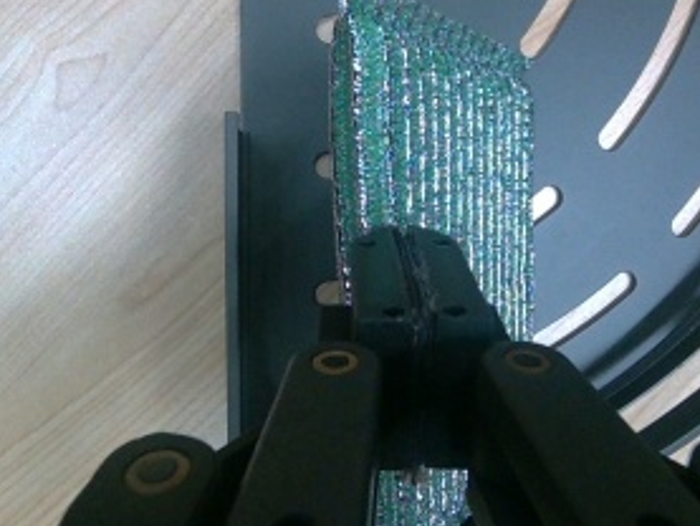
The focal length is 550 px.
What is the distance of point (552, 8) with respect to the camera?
0.575 feet

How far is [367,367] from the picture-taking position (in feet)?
0.24

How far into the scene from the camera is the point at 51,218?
0.17 meters

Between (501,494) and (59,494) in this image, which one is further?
(59,494)

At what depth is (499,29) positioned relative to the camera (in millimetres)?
174

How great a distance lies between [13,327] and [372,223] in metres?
0.12

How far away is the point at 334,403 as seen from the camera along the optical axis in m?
0.07

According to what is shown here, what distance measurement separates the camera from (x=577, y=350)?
0.618ft

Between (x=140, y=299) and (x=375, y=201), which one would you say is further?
(x=140, y=299)

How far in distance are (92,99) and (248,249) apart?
6.4cm

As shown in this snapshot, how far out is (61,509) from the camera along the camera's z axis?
0.17 metres

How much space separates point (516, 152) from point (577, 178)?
3.4 centimetres

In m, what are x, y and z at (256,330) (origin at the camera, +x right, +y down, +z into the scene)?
(-0.030, 0.021, 0.175)

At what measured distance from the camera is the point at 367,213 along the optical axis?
0.12m

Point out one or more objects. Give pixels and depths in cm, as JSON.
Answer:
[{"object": "tray", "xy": [622, 31], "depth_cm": 17.8}]

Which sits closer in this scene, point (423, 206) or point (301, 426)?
point (301, 426)

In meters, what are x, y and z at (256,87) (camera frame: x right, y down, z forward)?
(-0.029, -0.054, 0.167)

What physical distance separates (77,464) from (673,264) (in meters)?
0.21
